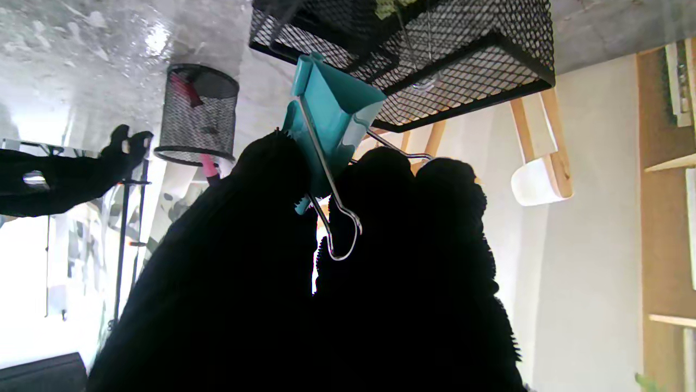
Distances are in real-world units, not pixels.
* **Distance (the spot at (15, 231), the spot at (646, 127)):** 3.44 m
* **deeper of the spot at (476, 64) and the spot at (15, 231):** the spot at (15, 231)
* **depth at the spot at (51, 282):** 2.32 m
